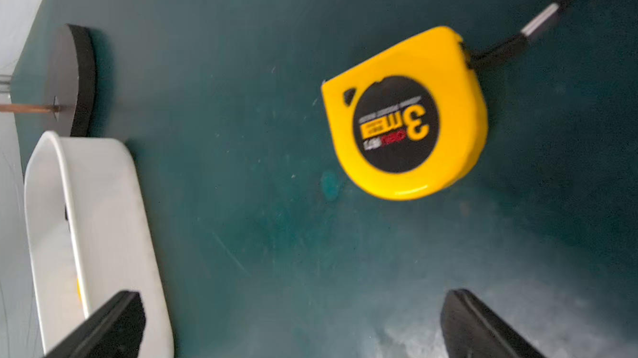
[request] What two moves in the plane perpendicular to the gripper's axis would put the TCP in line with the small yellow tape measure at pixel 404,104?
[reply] You'd move 4.4 centimeters right and 4.3 centimeters up.
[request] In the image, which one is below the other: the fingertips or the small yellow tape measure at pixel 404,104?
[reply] The fingertips appear below the small yellow tape measure at pixel 404,104 in the image.
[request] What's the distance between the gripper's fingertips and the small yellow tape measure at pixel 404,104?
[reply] 7.9 centimeters, roughly.
